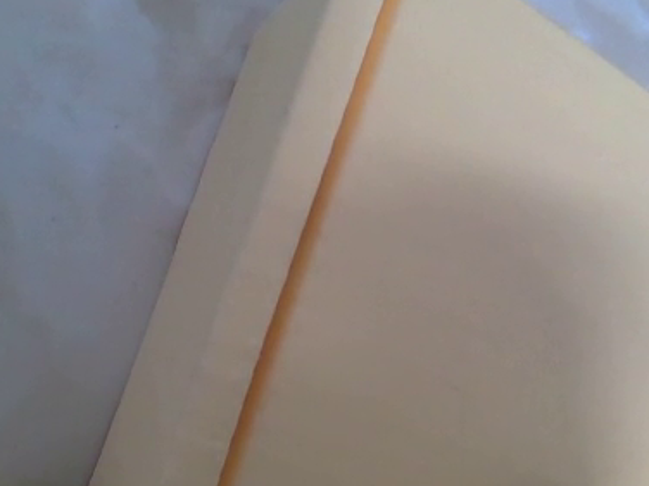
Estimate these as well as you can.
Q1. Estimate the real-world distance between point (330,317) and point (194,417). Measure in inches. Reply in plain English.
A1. Taking depth into account, point (330,317) and point (194,417) are 0.7 in apart.

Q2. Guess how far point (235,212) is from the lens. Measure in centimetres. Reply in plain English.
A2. Point (235,212) is at a depth of 8.1 cm.

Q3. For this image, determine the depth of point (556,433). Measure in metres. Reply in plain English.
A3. Point (556,433) has a depth from the camera of 0.088 m.

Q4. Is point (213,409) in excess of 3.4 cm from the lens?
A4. Yes.

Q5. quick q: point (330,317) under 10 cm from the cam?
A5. Yes.

